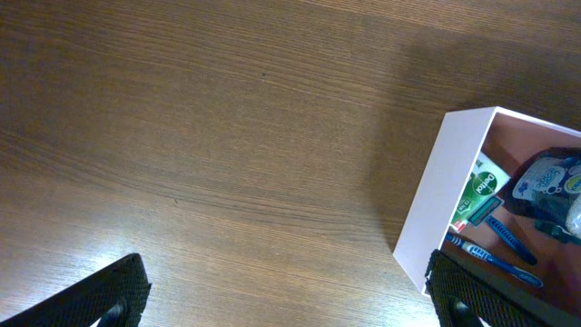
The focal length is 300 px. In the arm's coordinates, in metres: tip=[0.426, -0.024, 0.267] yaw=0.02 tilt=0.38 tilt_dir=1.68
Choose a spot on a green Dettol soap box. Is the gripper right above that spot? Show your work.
Green Dettol soap box: pixel (488, 178)
Where the gripper would land: (299, 173)
Gap right in the picture ~ 0.215 m
Gap up in the picture ~ 0.001 m
Picture right, in the arm's axes = (cos(yaw), sin(yaw)) = (cos(0.02), sin(0.02)) = (1.000, 0.020)
Picture up, in the arm's axes = (-sin(yaw), cos(yaw)) = (-0.020, 1.000)
Move = gap right * picture right + gap up * picture up = 0.215 * (1.000, 0.020) + 0.001 * (-0.020, 1.000) = (0.215, 0.005) m
New position = tip + move = (0.426, -0.024) + (0.215, 0.005) = (0.641, -0.019) m
Length of the move = sqrt(0.215**2 + 0.005**2) = 0.215 m
Lined up (within 0.02 m)? 0.215 >= 0.02, so no
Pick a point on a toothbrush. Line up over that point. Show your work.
Toothbrush: pixel (470, 248)
Where the gripper would land: (299, 173)
Gap right in the picture ~ 0.214 m
Gap up in the picture ~ -0.090 m
Picture right, in the arm's axes = (cos(yaw), sin(yaw)) = (cos(0.02), sin(0.02)) = (1.000, 0.020)
Picture up, in the arm's axes = (-sin(yaw), cos(yaw)) = (-0.020, 1.000)
Move = gap right * picture right + gap up * picture up = 0.214 * (1.000, 0.020) + (-0.090) * (-0.020, 1.000) = (0.216, -0.086) m
New position = tip + move = (0.426, -0.024) + (0.216, -0.086) = (0.642, -0.110) m
Length of the move = sqrt(0.216**2 + (-0.086)**2) = 0.232 m
Lined up already (within 0.02 m)? 0.232 >= 0.02, so no
